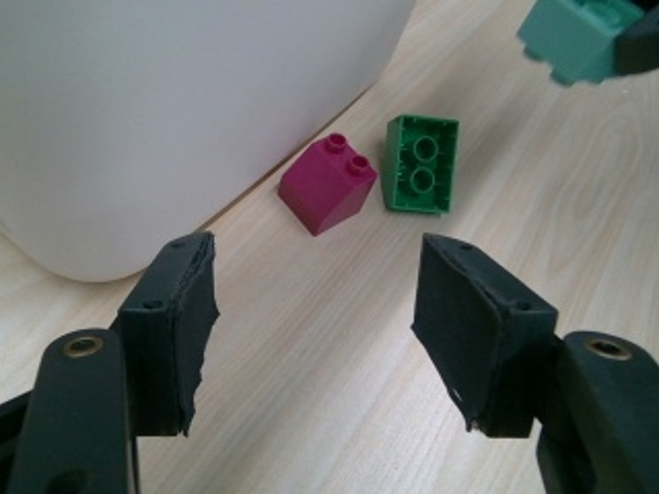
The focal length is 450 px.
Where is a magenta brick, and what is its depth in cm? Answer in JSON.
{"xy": [328, 186], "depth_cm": 20.8}
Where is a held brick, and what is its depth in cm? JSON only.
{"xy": [577, 33], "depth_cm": 15.1}
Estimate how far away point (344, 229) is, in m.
0.225
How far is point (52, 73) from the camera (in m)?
0.100
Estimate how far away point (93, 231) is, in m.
0.151
